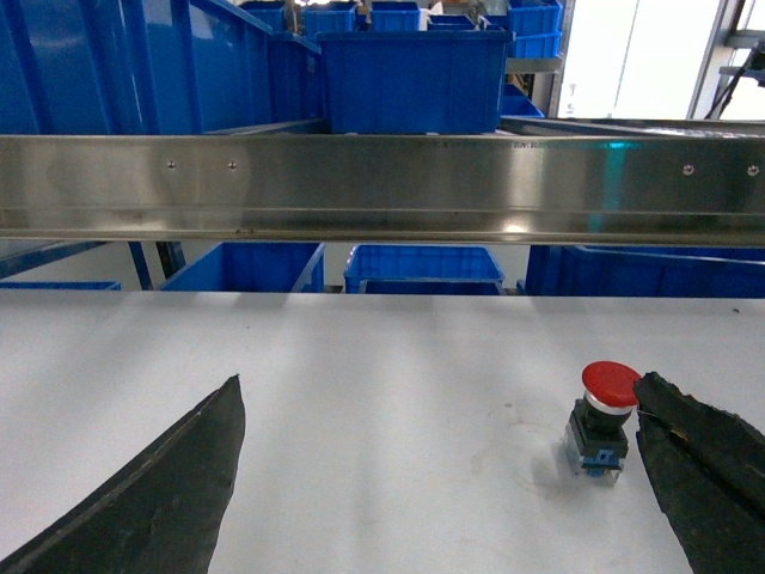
Determine how far the end effector tips are from the broad stainless-steel rail near column 383, row 184. (in mm) Answer: 359 mm
Determine how far the end effector tips are from the red button near column 600, row 419. (in mm) Answer: 234 mm
